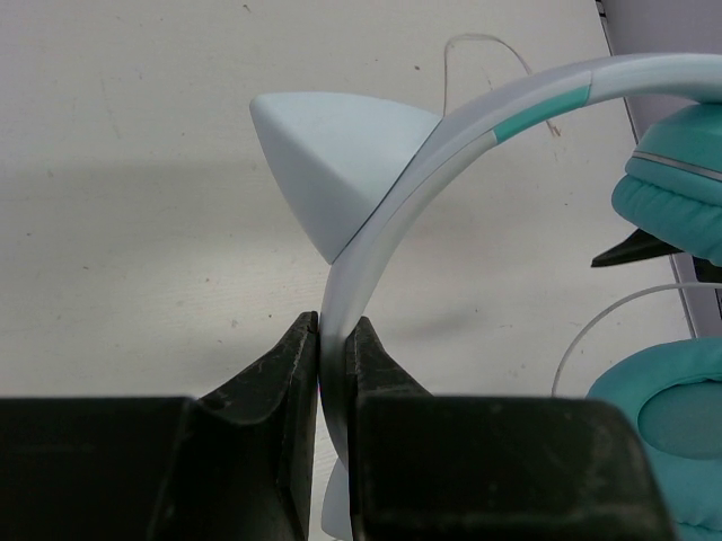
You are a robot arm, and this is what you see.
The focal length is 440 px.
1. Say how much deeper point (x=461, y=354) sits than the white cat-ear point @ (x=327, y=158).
Point (x=461, y=354) sits 0.371 m further back.
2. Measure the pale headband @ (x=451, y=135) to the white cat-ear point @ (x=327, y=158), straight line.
Around 0.031 m, point to point.
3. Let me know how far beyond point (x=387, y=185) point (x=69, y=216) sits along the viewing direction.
Point (x=69, y=216) sits 0.248 m further back.
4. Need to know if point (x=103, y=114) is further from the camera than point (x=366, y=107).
yes
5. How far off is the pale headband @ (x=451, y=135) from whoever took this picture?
It's about 0.104 m away.
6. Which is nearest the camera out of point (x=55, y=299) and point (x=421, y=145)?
That would be point (x=421, y=145).
